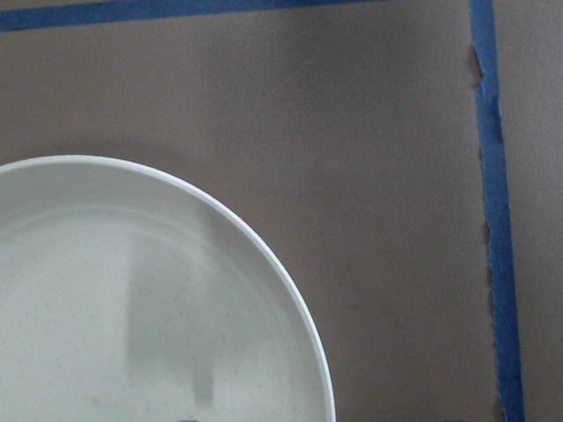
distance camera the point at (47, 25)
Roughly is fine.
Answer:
0.19 meters
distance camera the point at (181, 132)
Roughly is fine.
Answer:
0.18 meters
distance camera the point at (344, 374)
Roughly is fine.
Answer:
0.17 meters
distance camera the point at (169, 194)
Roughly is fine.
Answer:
0.17 meters
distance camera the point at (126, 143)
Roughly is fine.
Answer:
0.18 meters
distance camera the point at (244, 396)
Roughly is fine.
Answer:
0.17 meters
